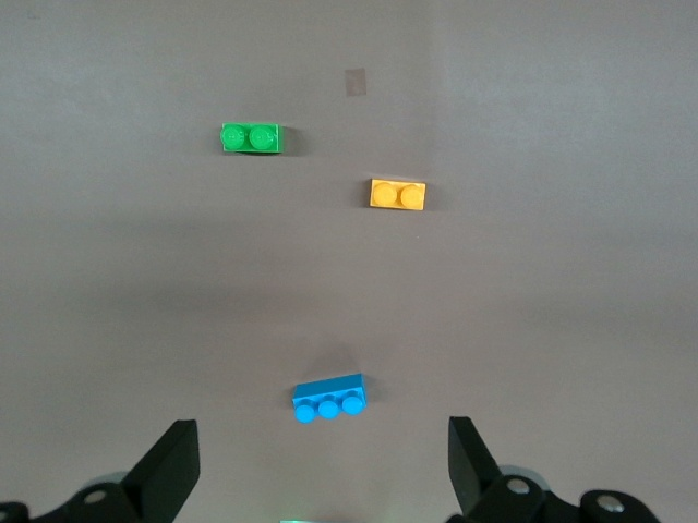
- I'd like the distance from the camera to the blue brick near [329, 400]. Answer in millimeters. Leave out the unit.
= 549
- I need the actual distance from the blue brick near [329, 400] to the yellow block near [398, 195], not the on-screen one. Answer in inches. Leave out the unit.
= 10.9
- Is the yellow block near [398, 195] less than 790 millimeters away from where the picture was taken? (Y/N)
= Y
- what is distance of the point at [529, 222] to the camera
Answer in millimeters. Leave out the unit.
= 535
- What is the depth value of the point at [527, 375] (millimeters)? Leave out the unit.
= 588
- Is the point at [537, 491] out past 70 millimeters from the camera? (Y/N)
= Y
